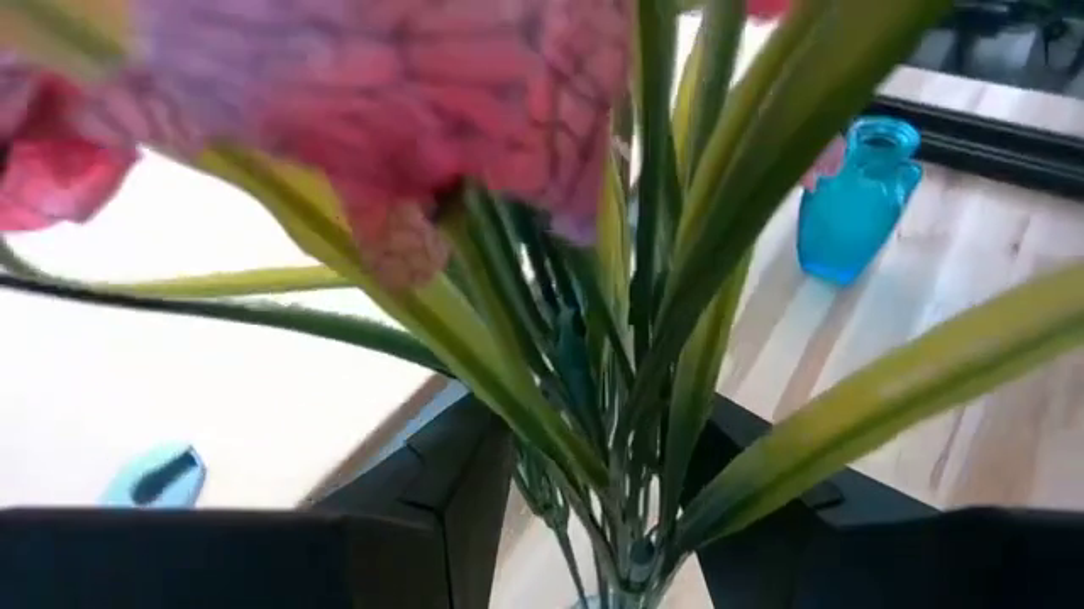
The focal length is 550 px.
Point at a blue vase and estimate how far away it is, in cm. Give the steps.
Position in the image: (852, 210)
Edges: (805, 269), (910, 128)
Size in pixels = √((910 - 805)² + (269 - 128)²) = 176 px
Real size ≈ 12.9 cm
Depth = focal length × real size / size in pixels = 550 × 12.9 / 176 = 40.3 cm
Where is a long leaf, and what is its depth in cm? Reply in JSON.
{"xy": [871, 403], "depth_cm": 6.9}
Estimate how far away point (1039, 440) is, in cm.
35.6
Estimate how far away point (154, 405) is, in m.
0.453
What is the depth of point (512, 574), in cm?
33.9
